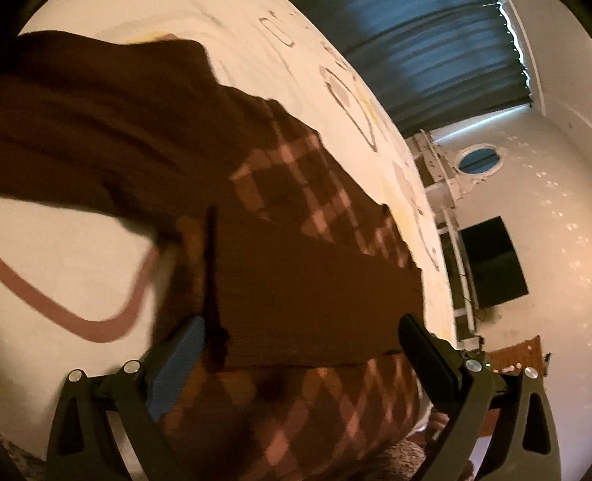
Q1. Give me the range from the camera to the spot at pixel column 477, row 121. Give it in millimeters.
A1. I'd estimate 2295 mm.

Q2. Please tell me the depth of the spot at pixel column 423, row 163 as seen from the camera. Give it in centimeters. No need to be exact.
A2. The depth is 236 cm.

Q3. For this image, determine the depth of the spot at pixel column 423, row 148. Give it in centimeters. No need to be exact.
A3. The camera is 244 cm from the spot at pixel column 423, row 148.

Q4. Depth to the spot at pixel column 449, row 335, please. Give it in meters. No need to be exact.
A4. I'd say 0.66 m.

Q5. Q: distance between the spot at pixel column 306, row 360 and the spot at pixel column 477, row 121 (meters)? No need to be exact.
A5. Approximately 3.75 m.

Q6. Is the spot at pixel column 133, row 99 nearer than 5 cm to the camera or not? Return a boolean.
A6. False

